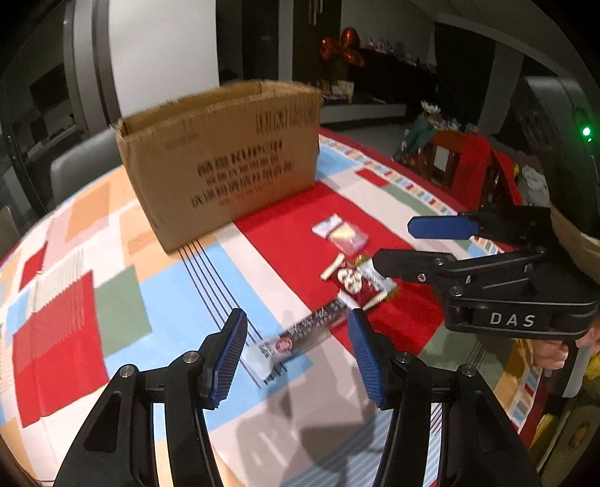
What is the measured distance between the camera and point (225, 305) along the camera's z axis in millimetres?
211

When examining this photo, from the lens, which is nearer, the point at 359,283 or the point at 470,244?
the point at 359,283

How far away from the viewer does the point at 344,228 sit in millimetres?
270

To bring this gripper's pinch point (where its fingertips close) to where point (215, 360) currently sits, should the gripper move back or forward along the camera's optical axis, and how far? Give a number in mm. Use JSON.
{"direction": "back", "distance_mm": 54}

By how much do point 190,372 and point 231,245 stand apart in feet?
0.667

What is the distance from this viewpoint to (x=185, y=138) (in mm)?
173

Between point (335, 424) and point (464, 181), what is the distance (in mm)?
681

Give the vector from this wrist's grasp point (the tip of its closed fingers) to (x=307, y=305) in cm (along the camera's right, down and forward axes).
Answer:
(1.0, 1.3, 8.4)

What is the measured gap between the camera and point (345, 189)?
34.2 centimetres

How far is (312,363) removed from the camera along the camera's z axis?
17.8 cm

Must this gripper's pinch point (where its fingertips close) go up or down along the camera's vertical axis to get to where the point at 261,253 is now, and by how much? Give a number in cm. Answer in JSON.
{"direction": "up", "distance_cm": 3.6}

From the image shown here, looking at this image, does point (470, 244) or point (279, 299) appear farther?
point (470, 244)

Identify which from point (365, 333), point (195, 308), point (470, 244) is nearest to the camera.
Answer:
point (365, 333)

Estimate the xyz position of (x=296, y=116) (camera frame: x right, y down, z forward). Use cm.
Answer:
(-0.2, -15.8, 22.9)

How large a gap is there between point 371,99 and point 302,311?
3230 mm

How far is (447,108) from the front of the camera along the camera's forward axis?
2.761 m

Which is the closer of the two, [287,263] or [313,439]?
[313,439]

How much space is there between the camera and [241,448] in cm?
12.7

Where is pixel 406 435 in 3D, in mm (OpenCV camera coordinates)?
(30, 50, 43)

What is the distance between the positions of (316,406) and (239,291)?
130 millimetres

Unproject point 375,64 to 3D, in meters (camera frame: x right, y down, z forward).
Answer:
(1.009, -2.477, 2.098)

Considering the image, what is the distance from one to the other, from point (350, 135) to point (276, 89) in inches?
98.26

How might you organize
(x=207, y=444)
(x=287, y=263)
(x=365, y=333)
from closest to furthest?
(x=207, y=444)
(x=365, y=333)
(x=287, y=263)

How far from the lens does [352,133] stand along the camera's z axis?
2.453 meters

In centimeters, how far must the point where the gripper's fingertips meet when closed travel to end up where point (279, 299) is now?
8.9

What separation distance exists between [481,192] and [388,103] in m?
2.870

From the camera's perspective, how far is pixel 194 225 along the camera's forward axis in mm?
247
